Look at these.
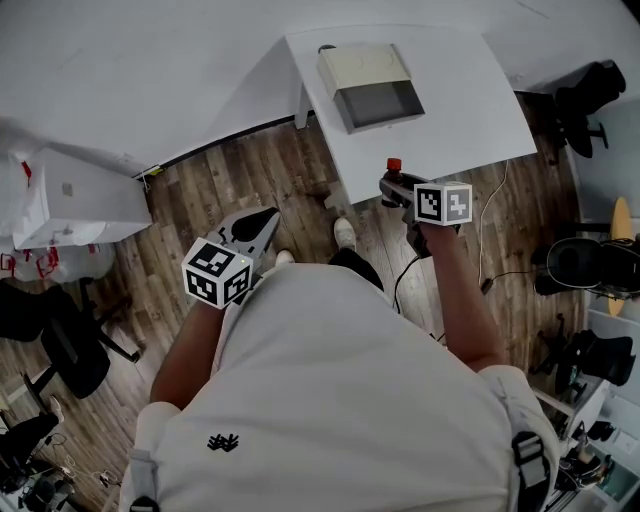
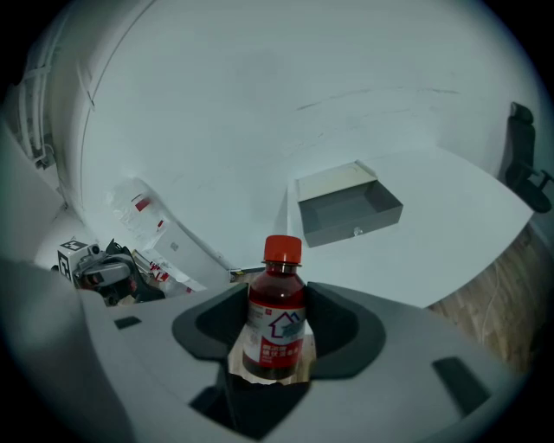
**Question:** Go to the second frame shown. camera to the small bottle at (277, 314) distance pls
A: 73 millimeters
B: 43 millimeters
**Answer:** A

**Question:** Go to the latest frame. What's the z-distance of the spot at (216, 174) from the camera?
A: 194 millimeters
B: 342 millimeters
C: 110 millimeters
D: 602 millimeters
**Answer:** D

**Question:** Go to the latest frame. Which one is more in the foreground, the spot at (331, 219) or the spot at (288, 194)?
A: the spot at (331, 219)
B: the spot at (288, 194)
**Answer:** A

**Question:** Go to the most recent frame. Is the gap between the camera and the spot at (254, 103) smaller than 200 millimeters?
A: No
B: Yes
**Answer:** A

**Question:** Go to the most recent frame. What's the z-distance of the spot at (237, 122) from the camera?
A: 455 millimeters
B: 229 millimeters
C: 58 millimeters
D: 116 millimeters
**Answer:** A

